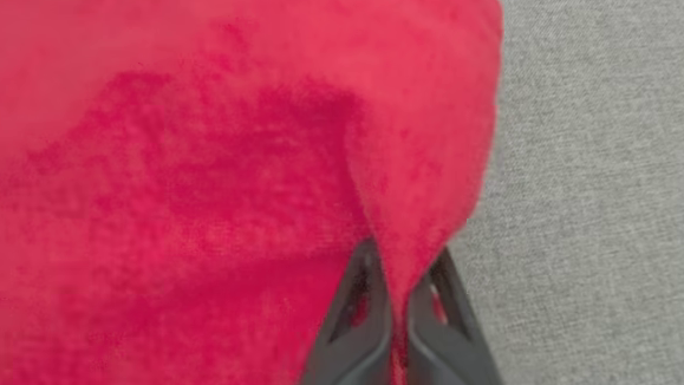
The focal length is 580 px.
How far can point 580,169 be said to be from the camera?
15.1 centimetres

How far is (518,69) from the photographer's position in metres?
0.161

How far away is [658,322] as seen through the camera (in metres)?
0.139

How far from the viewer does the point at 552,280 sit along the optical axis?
0.142 metres

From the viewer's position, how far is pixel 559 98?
15.8 centimetres

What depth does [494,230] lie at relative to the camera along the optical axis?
14.6 centimetres
